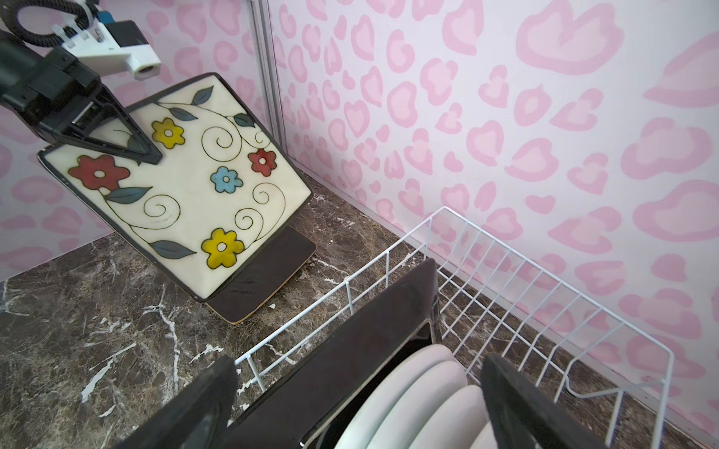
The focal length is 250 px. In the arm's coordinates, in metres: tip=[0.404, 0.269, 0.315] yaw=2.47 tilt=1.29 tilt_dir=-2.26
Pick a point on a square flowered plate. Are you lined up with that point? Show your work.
Square flowered plate: pixel (198, 209)
Spot straight below the gripper: (348, 438)
Offset right in the picture ≈ -0.200 m
Offset up in the picture ≈ 0.211 m
Picture right, in the arm's axes = (cos(yaw), sin(yaw)) = (cos(2.47), sin(2.47)) = (-0.783, 0.622)
Picture up, in the arm's axes = (-sin(yaw), cos(yaw)) = (-0.622, -0.783)
Move = offset right * picture right + offset up * picture up = -0.200 * (-0.783, 0.622) + 0.211 * (-0.622, -0.783) = (0.025, -0.290) m
Goal = tip + move = (0.404, 0.269) + (0.025, -0.290) = (0.429, -0.021) m
Length of the move = sqrt(0.025^2 + (-0.290)^2) = 0.291 m
Lined up (within 0.02 m)? 0.291 >= 0.02, so no
